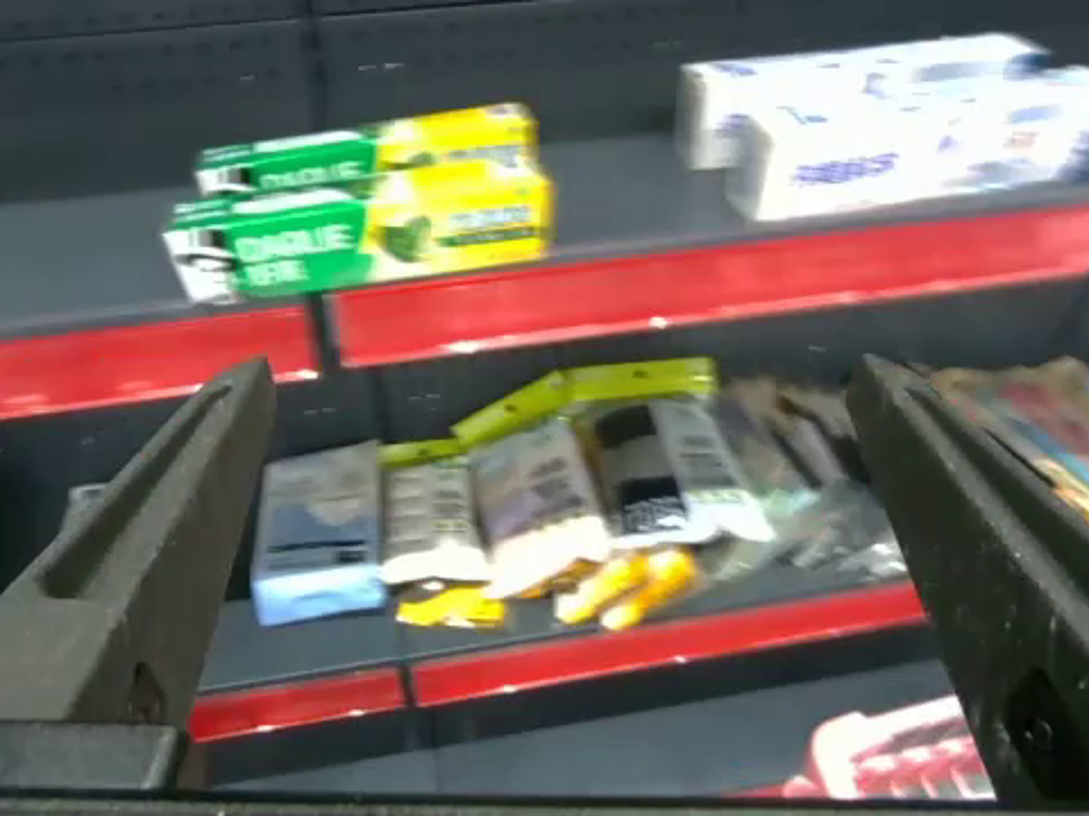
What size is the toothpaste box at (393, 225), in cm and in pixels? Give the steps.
Physical span ≈ 18.7 cm
Edges: (171, 257), (550, 203)
Apparent span = √((550 − 171)² + (257 − 203)²) = 383 px
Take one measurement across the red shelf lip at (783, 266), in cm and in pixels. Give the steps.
Physical span ≈ 4.1 cm
Edges: (780, 238), (789, 310)
Apparent span = √((789 − 780)² + (310 − 238)²) = 73 px
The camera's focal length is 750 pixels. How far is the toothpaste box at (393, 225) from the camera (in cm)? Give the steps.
Depth = focal length × physical span ÷ apparent span = 750 × 18.7 ÷ 383 = 36.6 cm
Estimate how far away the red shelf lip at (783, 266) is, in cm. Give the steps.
Depth = focal length × physical span ÷ apparent span = 750 × 4.1 ÷ 73 = 42.1 cm
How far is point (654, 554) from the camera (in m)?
0.67
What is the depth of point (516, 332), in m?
0.40
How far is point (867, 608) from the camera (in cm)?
70.9
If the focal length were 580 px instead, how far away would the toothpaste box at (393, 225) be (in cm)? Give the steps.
Depth = focal length × physical span ÷ apparent span = 580 × 18.7 ÷ 383 = 28.3 cm
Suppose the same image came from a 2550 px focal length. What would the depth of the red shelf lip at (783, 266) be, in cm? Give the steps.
Depth = focal length × physical span ÷ apparent span = 2550 × 4.1 ÷ 73 = 143.2 cm
